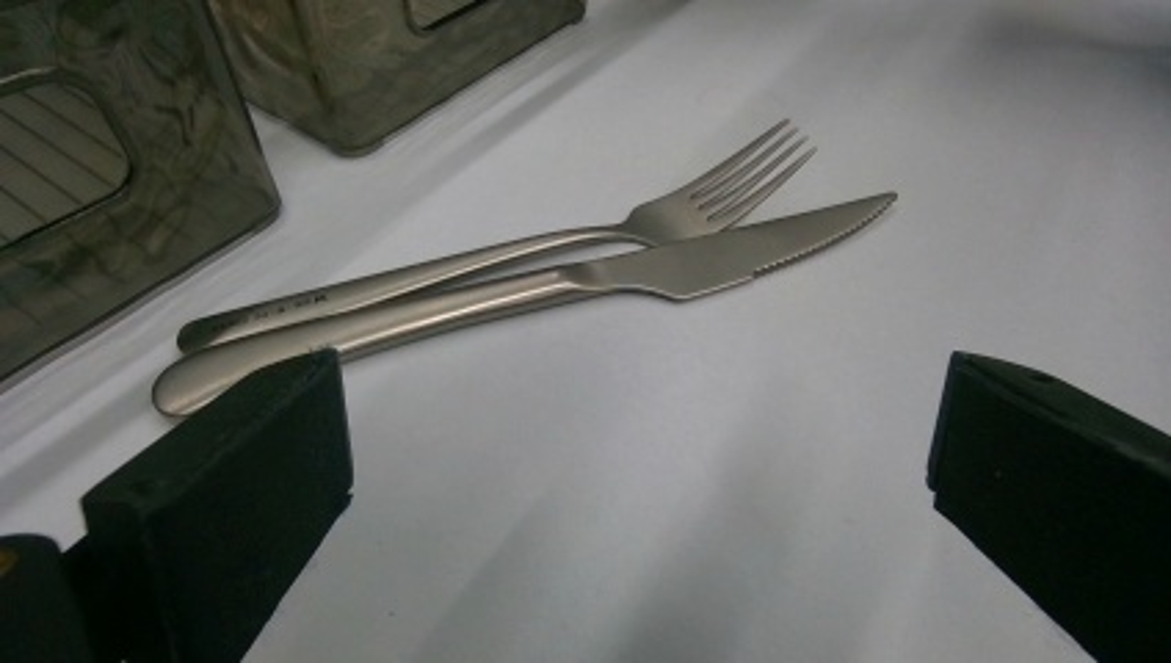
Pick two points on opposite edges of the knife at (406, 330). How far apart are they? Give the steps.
Actual span: about 21.3 cm
Endpoints: (156, 388), (867, 225)
Span in pixels = sqrt((867 - 156)^2 + (388 - 225)^2) = 729 px
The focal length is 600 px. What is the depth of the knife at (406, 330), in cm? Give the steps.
Depth = focal length * actual span / span in pixels = 600 * 21.3 / 729 = 17.5 cm
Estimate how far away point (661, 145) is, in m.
0.23
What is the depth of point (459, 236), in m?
0.19
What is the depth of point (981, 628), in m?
0.13
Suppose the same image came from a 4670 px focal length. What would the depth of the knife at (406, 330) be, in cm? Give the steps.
Depth = focal length * actual span / span in pixels = 4670 * 21.3 / 729 = 136.4 cm
